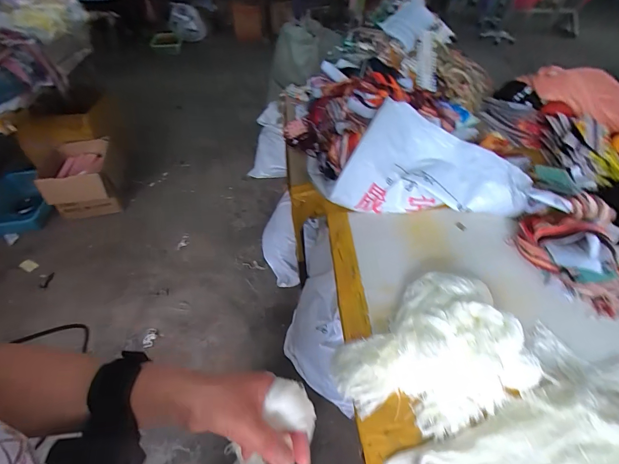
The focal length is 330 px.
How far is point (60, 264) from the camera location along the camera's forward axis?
5.341ft

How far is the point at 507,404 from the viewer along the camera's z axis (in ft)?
1.95

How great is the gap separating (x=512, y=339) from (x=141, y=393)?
0.59 meters

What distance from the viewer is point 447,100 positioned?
1275 mm

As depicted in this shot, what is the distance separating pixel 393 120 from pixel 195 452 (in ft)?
4.07

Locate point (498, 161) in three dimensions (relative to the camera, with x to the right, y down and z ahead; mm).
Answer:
(521, -195, 889)

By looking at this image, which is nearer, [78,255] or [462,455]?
[462,455]

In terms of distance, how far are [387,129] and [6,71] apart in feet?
5.17

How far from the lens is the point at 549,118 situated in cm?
113.3

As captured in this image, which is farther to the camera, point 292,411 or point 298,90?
point 298,90

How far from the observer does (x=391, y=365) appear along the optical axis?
60.1 cm

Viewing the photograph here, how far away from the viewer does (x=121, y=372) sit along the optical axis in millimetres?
301

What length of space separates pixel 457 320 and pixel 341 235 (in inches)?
13.77

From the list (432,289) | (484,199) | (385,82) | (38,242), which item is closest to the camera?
(432,289)

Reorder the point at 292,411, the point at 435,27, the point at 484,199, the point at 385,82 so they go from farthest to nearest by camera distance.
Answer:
the point at 435,27, the point at 385,82, the point at 484,199, the point at 292,411

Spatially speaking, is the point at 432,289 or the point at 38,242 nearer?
the point at 432,289

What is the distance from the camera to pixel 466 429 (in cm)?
55.8

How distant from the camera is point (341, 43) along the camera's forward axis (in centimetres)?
159.7

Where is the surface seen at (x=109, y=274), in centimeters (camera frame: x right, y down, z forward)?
(-93.2, 19.5, 156.7)

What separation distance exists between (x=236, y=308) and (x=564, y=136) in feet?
4.52

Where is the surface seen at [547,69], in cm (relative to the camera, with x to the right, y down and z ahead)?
(89.1, -60.7, 118.9)

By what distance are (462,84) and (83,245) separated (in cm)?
193.7

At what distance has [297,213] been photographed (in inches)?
41.52
